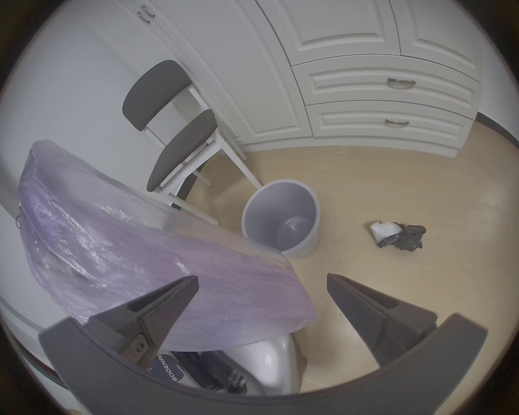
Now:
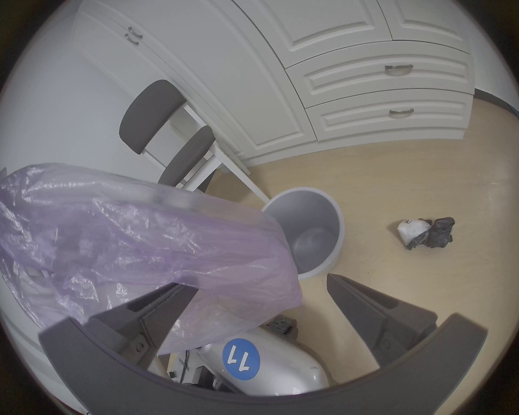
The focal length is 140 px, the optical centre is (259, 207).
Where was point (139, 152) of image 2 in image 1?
[140, 129]
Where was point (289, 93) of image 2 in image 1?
[292, 89]
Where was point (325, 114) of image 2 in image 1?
[324, 113]
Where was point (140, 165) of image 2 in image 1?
[140, 142]
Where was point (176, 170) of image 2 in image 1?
[177, 152]
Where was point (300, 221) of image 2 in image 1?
[286, 209]
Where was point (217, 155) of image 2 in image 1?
[217, 141]
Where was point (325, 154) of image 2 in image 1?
[319, 150]
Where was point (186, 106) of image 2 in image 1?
[191, 88]
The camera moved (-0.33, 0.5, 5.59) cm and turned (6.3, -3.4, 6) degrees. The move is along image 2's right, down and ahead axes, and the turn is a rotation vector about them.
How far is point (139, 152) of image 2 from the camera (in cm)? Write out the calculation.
Same point in image 1: (140, 129)
Lens distortion: too large to triangulate
Depth ≈ 57.5 cm
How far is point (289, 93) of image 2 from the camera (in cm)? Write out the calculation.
Same point in image 1: (292, 89)
Lens distortion: too large to triangulate
Depth ≈ 45.7 cm
